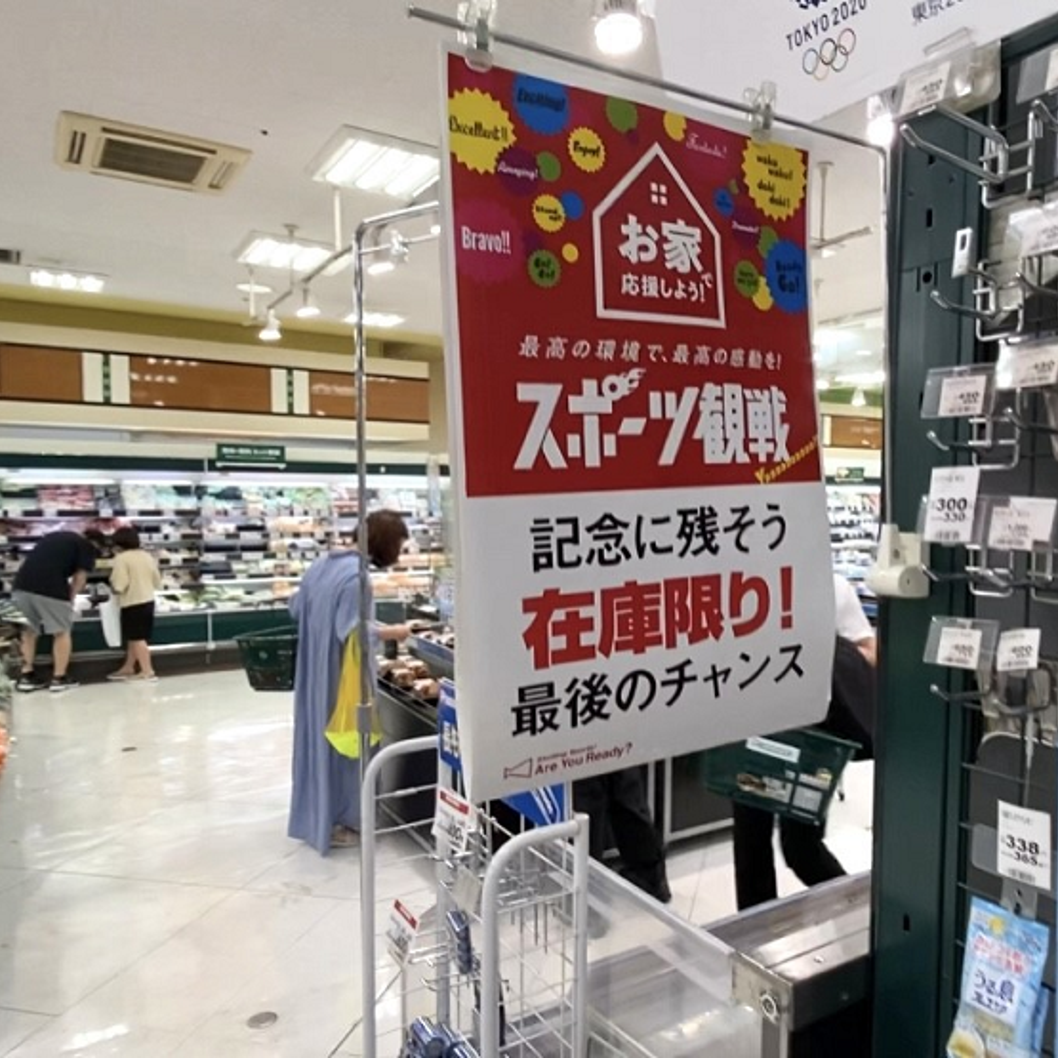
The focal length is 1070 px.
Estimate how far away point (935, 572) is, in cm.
148.4
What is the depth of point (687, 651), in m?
1.457
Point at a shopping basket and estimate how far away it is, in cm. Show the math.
Position in the image: (782, 773)
Edges: (704, 774), (847, 765)
Apparent size = √((847 - 704)² + (774 - 765)²) = 143 px
Real size ≈ 35.3 cm
Depth = focal length × real size / apparent size = 1070 × 35.3 / 143 = 264.1 cm
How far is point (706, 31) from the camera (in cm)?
176.7
